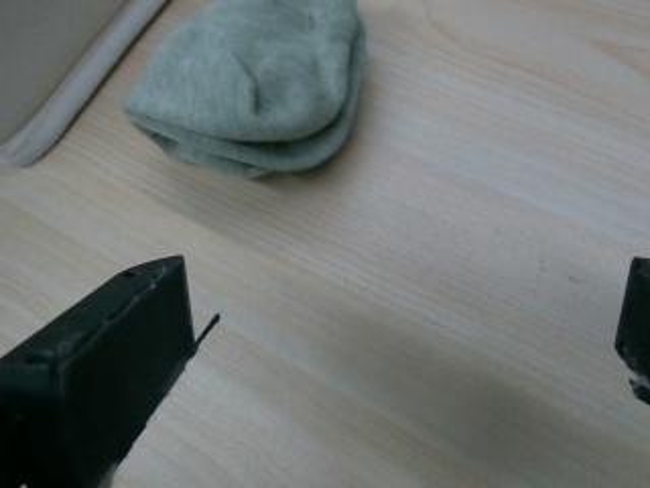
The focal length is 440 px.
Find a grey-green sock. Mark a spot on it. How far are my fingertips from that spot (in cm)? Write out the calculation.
Where the fingertips would meet: pixel (399, 269), depth ≈ 11.2 cm
Grey-green sock: pixel (240, 100), depth ≈ 11.9 cm
Forward = object depth - fingertip depth = 11.9 - 11.2 = 0.7 cm
Right of the fingertips ≈ -4.2 cm
Down from the fingertips ≈ -4.5 cm
Total distance = √(forward² + right² + down²) = √(0.7² + (-4.2)² + (-4.5)²) = 6.2 cm
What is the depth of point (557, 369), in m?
0.12
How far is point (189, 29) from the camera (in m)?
0.13
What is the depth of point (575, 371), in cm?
12.4
